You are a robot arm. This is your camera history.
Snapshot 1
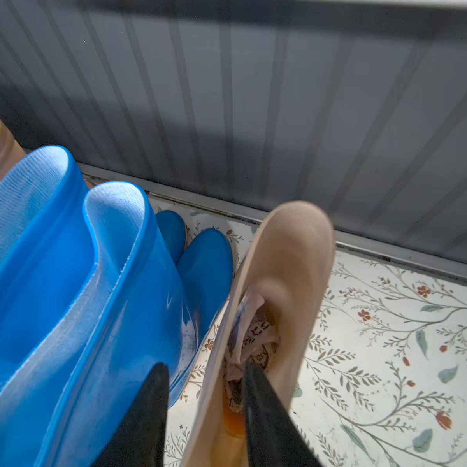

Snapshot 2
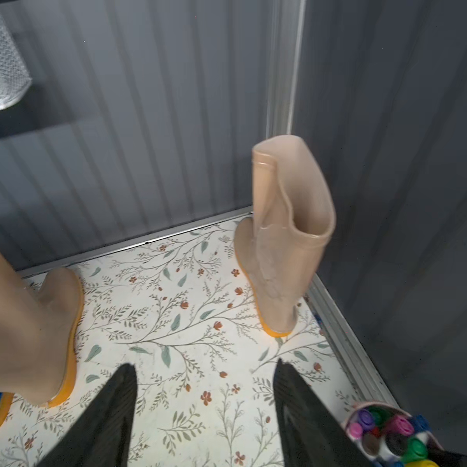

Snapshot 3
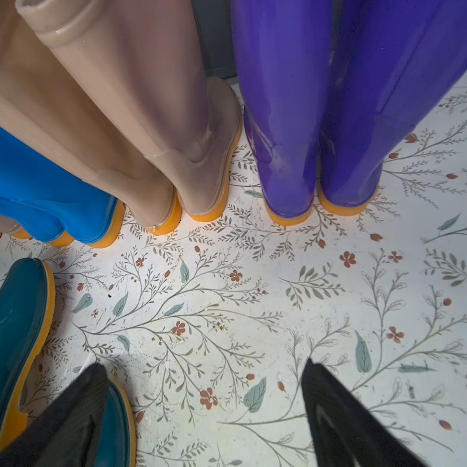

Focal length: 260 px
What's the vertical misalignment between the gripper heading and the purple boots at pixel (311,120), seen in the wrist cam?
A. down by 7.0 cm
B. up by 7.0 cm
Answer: B
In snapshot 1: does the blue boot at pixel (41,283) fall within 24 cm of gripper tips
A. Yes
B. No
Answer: A
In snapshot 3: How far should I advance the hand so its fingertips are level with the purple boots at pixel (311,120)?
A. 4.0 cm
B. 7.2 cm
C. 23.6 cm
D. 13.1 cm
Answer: D
